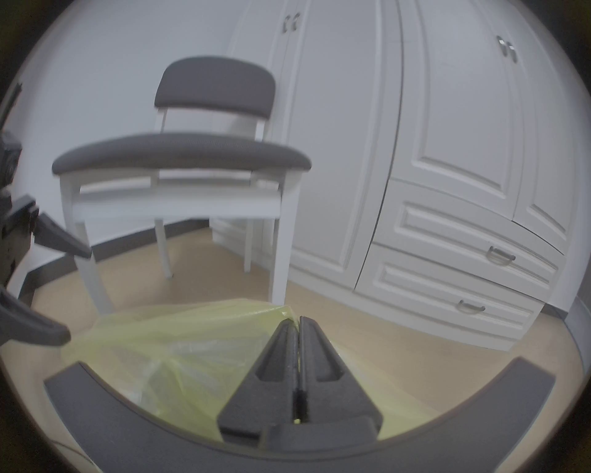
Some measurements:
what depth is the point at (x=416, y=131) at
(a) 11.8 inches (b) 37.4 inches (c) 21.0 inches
(a)
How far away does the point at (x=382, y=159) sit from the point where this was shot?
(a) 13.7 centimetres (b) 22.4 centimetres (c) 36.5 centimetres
(c)
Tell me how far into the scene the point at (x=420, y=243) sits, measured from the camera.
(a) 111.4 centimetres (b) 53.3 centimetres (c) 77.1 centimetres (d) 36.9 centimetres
(d)
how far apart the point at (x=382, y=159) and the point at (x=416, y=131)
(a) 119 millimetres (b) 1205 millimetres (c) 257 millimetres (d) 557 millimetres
(a)
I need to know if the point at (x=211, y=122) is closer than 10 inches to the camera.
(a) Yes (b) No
(b)
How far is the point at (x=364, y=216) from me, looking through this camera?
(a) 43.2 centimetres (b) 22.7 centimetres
(a)
